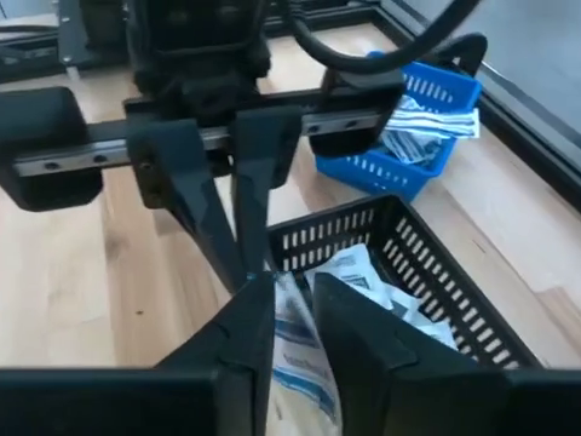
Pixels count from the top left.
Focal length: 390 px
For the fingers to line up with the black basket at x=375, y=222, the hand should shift 0.08 meters right.
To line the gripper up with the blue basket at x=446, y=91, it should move 0.18 meters right and 0.04 meters up.
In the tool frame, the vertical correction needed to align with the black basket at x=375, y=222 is 0.05 meters down.
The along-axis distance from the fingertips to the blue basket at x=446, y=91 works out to 0.31 meters.
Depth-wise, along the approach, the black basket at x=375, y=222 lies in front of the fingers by 0.18 meters.
